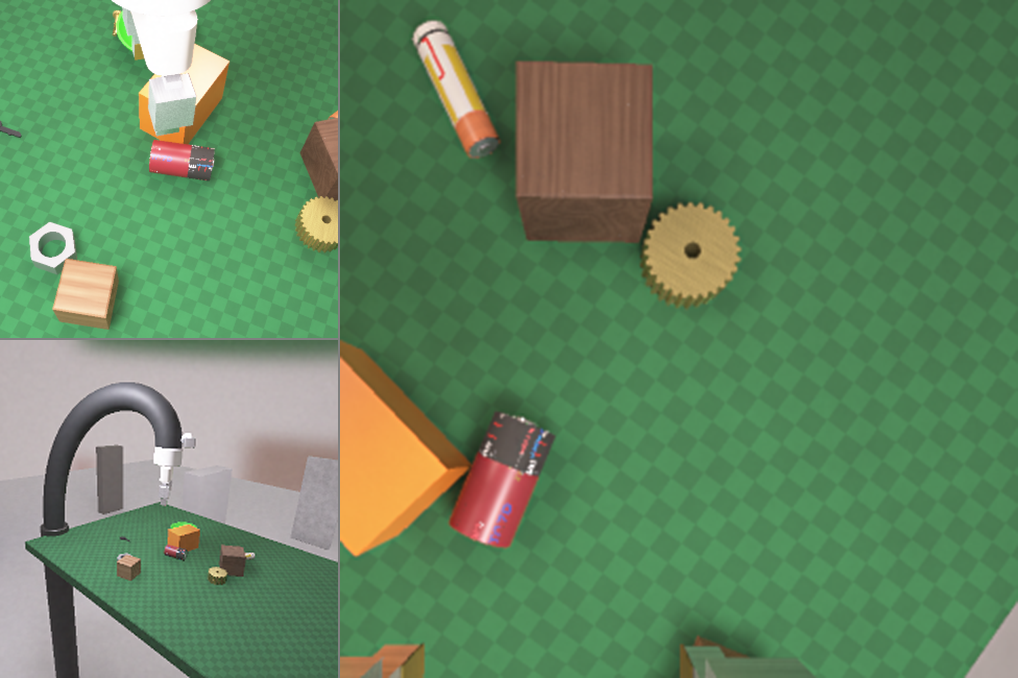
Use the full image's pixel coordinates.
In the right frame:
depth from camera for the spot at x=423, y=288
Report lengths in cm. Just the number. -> 31.4
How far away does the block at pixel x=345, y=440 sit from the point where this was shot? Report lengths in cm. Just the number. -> 23.7
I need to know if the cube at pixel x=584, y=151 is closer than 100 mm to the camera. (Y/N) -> N
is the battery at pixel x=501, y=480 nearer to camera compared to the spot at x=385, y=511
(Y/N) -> N
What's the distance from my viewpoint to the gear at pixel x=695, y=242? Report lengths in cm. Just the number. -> 31.9
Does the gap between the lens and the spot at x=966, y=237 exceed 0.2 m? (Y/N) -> Y
